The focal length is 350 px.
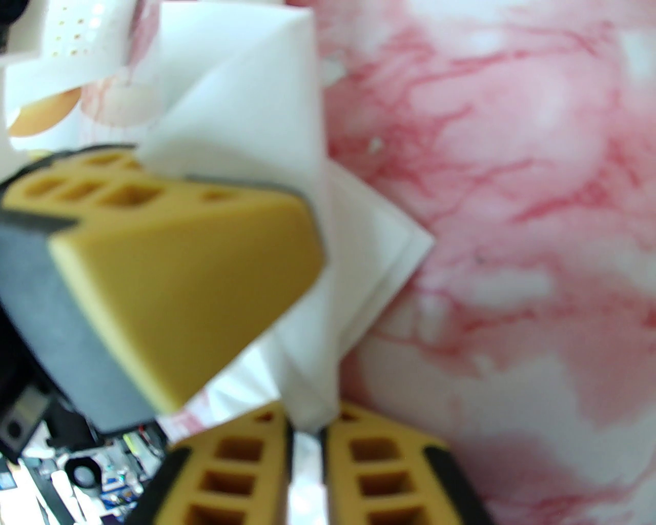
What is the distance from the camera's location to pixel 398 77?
2.45 inches

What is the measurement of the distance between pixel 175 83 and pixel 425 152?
0.06 metres

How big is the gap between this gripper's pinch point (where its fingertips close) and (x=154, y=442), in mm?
358

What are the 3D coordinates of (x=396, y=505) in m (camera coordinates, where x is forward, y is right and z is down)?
(0.045, 0.016, 0.045)

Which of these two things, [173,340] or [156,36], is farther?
[156,36]

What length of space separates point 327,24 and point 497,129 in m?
0.05

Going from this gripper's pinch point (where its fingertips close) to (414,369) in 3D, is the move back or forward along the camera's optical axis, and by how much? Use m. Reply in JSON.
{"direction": "back", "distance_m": 0.018}

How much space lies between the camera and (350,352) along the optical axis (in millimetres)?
86

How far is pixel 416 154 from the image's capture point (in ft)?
0.21

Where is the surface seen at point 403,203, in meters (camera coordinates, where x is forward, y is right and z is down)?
(0.068, 0.019, -0.009)

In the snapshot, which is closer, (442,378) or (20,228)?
(20,228)

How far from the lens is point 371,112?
0.07m

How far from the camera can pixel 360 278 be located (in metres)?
0.08

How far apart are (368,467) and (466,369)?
28 millimetres

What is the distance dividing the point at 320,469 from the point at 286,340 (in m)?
0.07

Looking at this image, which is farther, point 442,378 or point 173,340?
point 442,378

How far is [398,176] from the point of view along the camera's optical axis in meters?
0.07

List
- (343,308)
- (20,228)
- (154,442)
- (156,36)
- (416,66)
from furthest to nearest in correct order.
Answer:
(154,442) → (156,36) → (343,308) → (416,66) → (20,228)

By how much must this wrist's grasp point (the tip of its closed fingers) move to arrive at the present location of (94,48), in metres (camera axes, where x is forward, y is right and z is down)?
(0.073, -0.148, -0.184)

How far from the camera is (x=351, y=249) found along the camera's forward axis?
0.250ft

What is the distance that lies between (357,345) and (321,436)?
26mm

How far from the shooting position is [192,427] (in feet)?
0.69

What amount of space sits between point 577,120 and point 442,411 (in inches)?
2.62

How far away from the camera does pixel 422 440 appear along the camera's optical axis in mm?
63

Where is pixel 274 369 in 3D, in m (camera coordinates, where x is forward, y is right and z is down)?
(0.078, -0.008, 0.029)

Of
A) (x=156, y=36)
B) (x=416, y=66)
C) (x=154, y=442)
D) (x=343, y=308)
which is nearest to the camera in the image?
(x=416, y=66)

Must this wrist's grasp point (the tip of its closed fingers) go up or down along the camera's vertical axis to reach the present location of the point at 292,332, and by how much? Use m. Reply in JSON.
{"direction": "up", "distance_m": 0.031}
